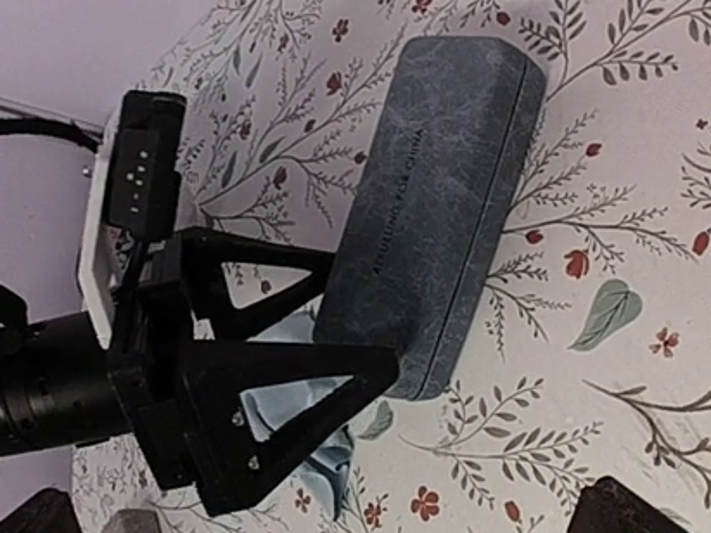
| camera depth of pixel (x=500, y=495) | 23 cm |
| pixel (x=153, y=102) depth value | 19 cm |
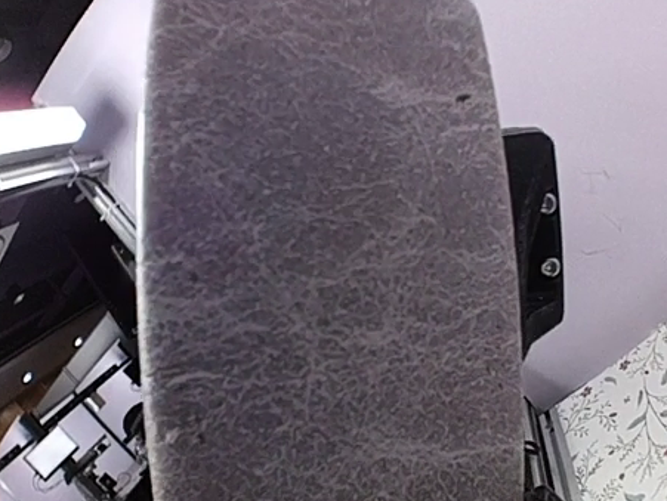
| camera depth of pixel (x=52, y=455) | 300 cm |
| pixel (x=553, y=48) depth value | 58 cm |
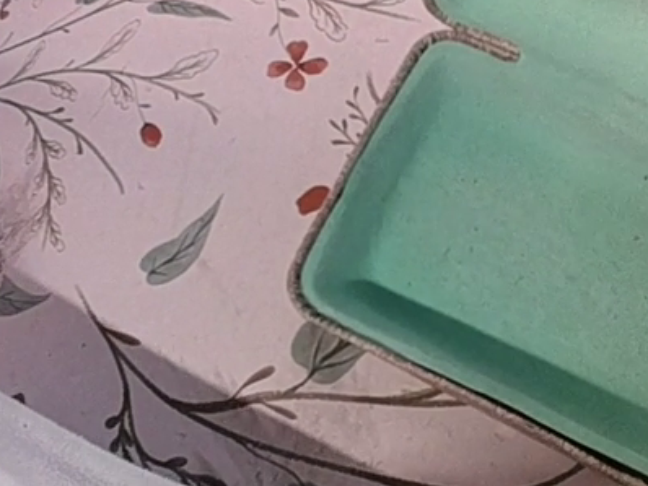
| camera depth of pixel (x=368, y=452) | 11 cm |
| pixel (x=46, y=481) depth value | 12 cm |
